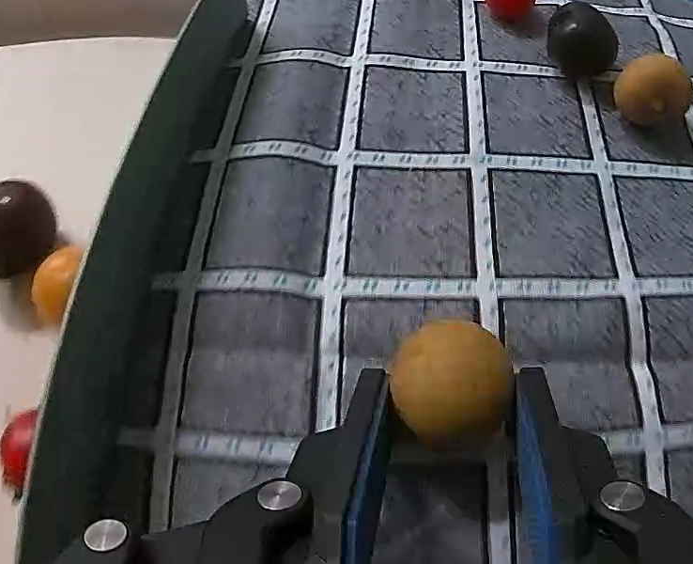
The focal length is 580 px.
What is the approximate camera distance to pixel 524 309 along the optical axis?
14.3 cm

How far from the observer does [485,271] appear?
149 mm

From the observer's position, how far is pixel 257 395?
13.8 cm

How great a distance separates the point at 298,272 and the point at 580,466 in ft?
0.293

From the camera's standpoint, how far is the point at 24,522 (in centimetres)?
9.0

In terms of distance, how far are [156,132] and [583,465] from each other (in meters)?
0.126

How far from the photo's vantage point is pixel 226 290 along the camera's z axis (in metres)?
0.150

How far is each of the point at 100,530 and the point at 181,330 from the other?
7.3 centimetres

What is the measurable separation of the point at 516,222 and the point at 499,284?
21 mm

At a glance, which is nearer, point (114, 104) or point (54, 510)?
point (54, 510)

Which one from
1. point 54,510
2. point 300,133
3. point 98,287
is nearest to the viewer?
point 54,510

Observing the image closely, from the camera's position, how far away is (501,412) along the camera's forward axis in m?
0.111

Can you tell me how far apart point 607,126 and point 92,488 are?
0.599ft

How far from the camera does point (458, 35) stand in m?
0.195

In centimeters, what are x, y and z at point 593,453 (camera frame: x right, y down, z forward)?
(4.1, 3.0, 9.0)

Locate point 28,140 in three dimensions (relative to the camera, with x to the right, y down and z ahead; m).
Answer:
(-0.114, -0.046, 0.178)

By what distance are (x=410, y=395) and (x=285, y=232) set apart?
0.214ft

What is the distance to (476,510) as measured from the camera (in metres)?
0.122

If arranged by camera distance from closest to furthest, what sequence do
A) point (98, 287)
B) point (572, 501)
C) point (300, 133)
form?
point (572, 501) < point (98, 287) < point (300, 133)

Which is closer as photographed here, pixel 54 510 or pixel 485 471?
pixel 54 510

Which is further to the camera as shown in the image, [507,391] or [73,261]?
[73,261]

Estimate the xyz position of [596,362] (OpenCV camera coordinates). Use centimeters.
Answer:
(6.2, 2.1, 13.5)

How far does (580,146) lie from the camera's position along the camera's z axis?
0.550 feet
